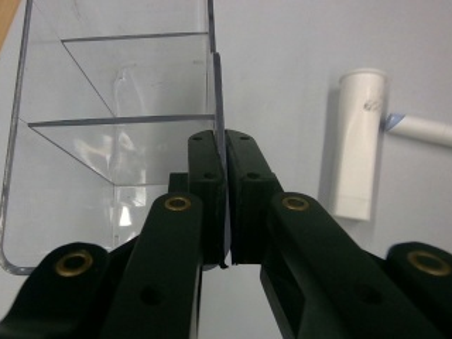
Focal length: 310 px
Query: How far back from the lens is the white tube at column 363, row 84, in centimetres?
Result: 17.8
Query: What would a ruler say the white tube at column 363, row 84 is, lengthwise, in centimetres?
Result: 8.7
